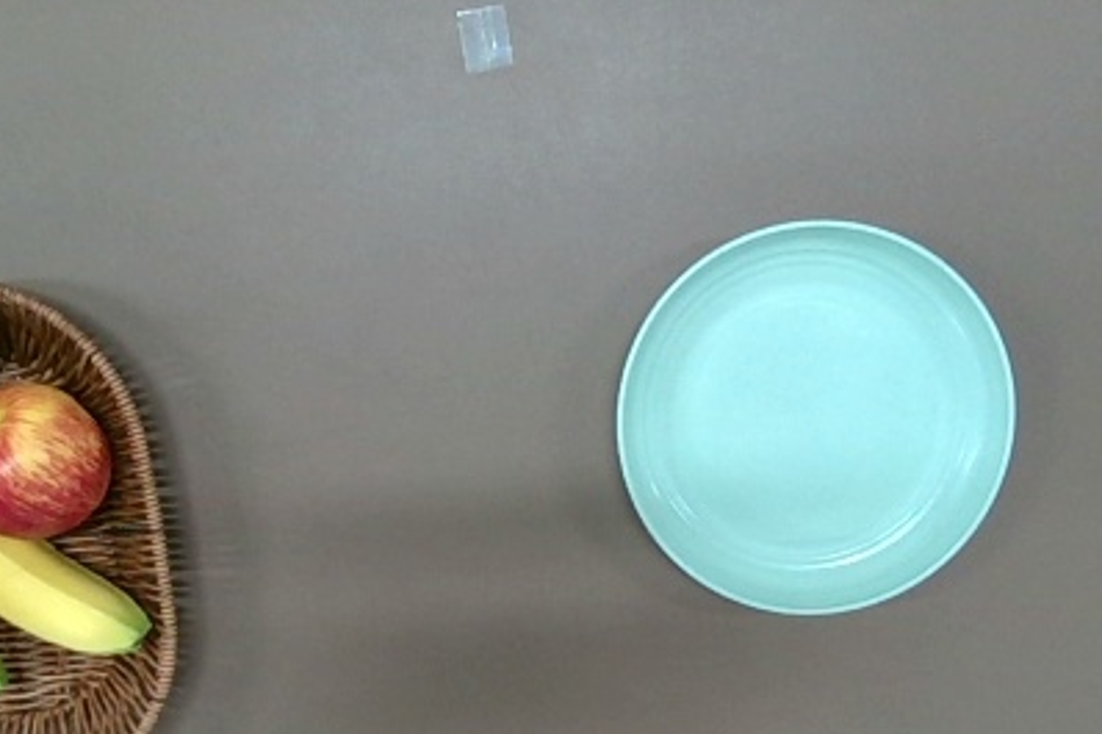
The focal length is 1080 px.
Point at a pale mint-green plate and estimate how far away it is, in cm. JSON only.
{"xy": [815, 383], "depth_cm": 54.8}
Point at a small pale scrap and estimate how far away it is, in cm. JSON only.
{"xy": [483, 23], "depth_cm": 52.9}
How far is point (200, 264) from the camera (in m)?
0.549
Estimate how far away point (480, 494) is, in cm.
56.4
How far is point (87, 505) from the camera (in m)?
0.523
